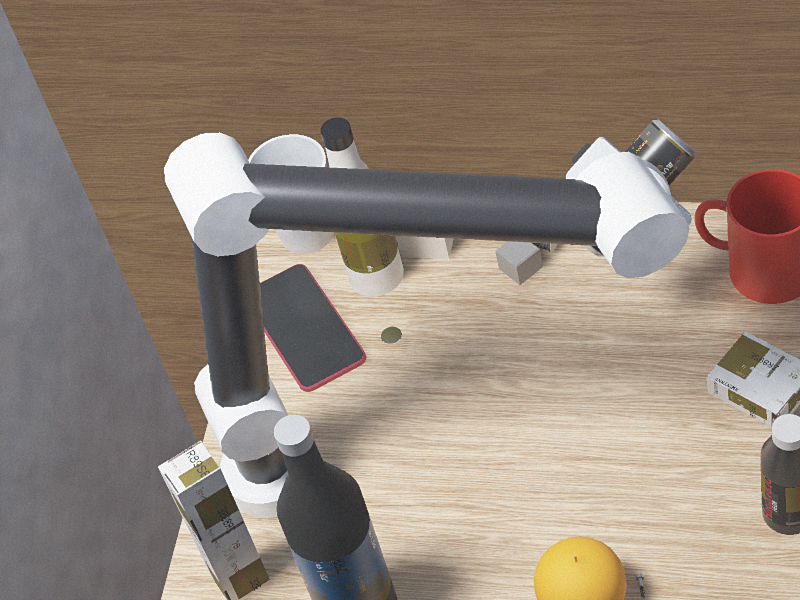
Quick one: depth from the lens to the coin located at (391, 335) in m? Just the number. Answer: 1.95
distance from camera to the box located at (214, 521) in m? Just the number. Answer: 1.68
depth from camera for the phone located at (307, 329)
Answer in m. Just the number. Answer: 1.97
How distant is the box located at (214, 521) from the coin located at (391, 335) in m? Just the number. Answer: 0.35
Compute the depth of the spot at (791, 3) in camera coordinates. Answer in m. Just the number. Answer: 3.45
